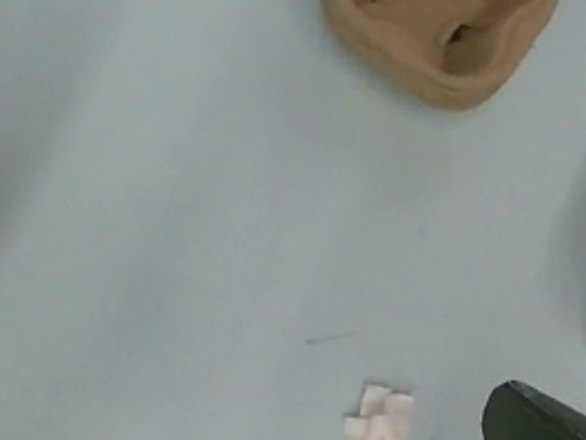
In this image, the depth of pixel 118,401 is roughly 41.7 centimetres.
The z-distance from the camera to pixel 394,346 is 44.8 centimetres.
The distance separating pixel 277,200 and pixel 525,180 is roughly 13.7 centimetres.
Pixel 509,286 has a depth from the camera of 46.6 centimetres.
As far as I can tell, pixel 335,286 is 44.9 centimetres from the camera.
As far as I can tell, pixel 277,200 is 45.3 centimetres from the camera.
Along the camera's viewing axis, pixel 525,180 is 48.1 centimetres out.
